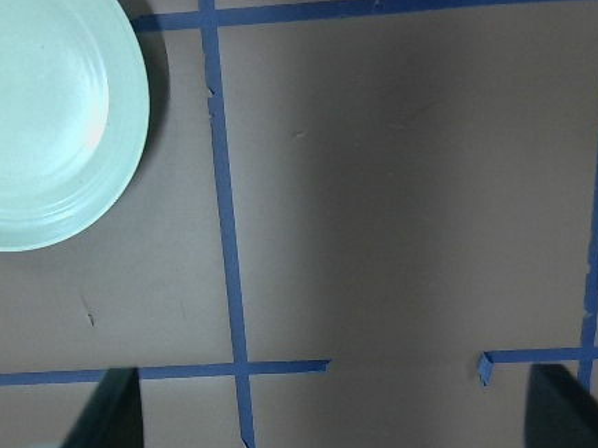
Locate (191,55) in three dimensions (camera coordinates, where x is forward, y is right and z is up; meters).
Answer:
(0.385, -0.064, 0.101)

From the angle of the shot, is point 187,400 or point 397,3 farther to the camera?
point 187,400

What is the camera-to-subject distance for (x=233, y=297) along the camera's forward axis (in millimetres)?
434

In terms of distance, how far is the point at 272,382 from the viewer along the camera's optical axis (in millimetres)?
454

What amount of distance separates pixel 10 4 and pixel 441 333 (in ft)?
1.12

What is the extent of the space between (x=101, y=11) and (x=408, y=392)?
1.047 feet

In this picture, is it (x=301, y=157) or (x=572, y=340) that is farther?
(x=572, y=340)

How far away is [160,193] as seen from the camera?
1.351ft

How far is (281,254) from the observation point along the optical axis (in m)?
0.42

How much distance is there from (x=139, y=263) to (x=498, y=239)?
23.6 cm

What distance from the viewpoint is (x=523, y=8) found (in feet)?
1.23

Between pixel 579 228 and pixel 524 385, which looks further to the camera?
pixel 524 385

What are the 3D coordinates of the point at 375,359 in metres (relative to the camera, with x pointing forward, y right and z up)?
(0.446, 0.053, -0.094)

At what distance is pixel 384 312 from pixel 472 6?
0.20 metres

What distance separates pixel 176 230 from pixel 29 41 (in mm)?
144

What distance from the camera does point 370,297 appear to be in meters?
0.43

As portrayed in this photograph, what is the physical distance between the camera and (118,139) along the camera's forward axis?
0.39m

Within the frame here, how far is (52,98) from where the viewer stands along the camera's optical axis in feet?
1.28

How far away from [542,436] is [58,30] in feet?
1.14

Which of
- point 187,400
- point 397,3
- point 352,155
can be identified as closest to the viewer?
point 397,3

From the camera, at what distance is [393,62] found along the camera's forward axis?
1.261 feet

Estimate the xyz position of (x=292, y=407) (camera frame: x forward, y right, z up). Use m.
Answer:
(0.460, -0.005, -0.132)

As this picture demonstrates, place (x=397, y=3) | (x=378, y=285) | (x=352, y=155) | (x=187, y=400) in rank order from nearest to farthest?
(x=397, y=3) < (x=352, y=155) < (x=378, y=285) < (x=187, y=400)
